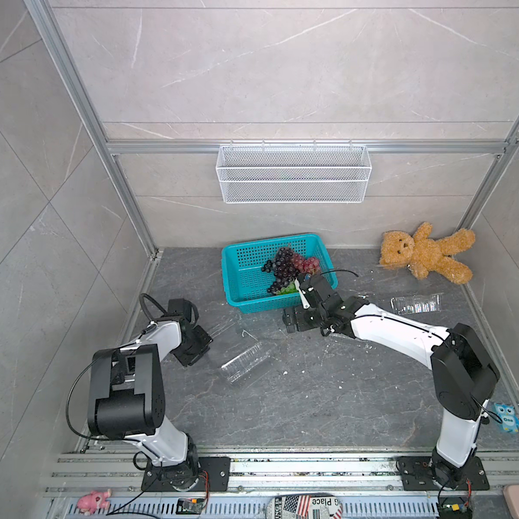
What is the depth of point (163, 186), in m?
1.06
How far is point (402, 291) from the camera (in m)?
1.11
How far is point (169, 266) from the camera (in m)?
1.18
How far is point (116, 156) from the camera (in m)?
0.95
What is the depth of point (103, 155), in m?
0.93
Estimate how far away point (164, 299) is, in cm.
108.3
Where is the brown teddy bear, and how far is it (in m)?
(399, 250), 1.113 m
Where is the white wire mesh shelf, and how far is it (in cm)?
(344, 177), 90.1 cm
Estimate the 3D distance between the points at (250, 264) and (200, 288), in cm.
19.9
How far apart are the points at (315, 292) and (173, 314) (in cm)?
35.3
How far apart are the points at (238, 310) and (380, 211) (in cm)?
61.9
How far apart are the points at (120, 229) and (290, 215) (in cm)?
58.5
